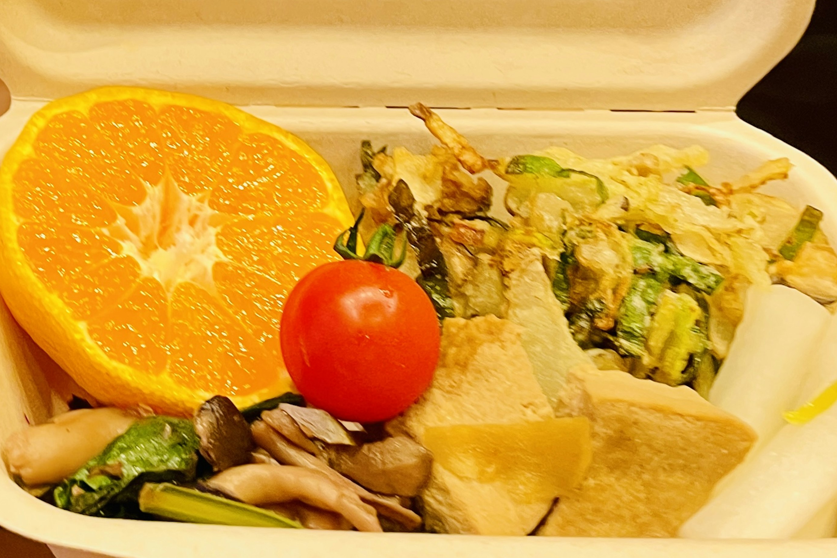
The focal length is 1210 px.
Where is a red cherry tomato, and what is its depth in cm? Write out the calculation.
Position in the image: (360, 340)
Edges: (306, 275), (411, 402)
Apparent span = √((411 - 306)² + (402 - 275)²) = 165 px
Real span ≈ 2.7 cm
Distance = focal length × real span / apparent span = 1210 × 2.7 / 165 = 19.8 cm
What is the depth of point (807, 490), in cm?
19.4
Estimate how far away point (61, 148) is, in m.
0.214
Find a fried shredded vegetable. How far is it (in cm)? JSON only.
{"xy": [602, 242], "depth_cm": 23.2}
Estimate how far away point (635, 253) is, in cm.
23.3
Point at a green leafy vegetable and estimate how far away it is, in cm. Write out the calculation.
Position in the image: (205, 508)
Edges: (139, 496), (300, 525)
Apparent span = √((300 - 139)² + (525 - 496)²) = 164 px
Real span ≈ 2.4 cm
Distance = focal length × real span / apparent span = 1210 × 2.4 / 164 = 17.7 cm
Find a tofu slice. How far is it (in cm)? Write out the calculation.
Position in the image: (478, 400)
Edges: (473, 532), (480, 318)
Apparent span = √((480 - 473)² + (532 - 318)²) = 214 px
Real span ≈ 3.6 cm
Distance = focal length × real span / apparent span = 1210 × 3.6 / 214 = 20.4 cm
